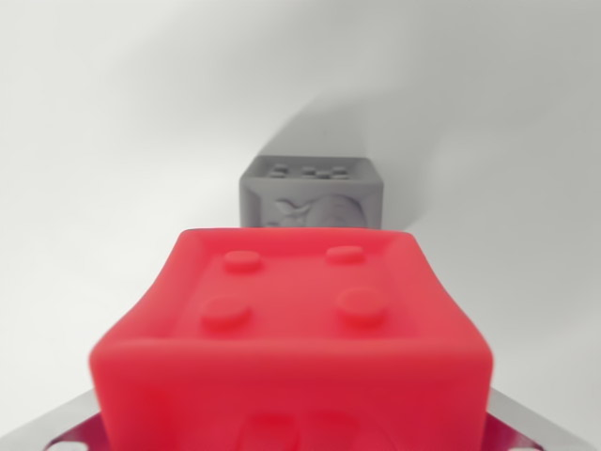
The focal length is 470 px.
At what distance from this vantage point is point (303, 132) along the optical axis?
0.220m

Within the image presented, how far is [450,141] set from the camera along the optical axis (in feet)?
0.722

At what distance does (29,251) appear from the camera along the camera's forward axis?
24.1cm

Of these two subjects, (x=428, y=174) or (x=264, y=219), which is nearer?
(x=264, y=219)

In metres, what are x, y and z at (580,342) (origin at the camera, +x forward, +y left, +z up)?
(0.250, -0.143, -0.060)

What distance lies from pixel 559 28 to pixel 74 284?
0.258 metres

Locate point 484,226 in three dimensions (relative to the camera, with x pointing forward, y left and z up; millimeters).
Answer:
(232, -86, 0)

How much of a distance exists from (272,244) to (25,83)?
0.592 ft

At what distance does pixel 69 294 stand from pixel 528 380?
0.246m

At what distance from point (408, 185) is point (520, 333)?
0.100 meters

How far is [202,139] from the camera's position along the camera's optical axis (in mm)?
222

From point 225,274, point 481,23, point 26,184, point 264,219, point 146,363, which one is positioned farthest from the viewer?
point 26,184

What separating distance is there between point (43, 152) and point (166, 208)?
62mm

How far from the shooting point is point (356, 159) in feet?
0.731

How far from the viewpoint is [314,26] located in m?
0.207

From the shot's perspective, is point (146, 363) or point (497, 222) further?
point (497, 222)

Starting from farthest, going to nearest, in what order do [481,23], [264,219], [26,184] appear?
[26,184], [481,23], [264,219]

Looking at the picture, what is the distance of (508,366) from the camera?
0.255 m

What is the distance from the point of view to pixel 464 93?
214 millimetres

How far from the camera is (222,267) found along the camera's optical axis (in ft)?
0.303

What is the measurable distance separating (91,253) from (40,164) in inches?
1.89

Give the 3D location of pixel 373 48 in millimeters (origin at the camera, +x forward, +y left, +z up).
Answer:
(209, -29, 78)

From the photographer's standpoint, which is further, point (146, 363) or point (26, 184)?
point (26, 184)
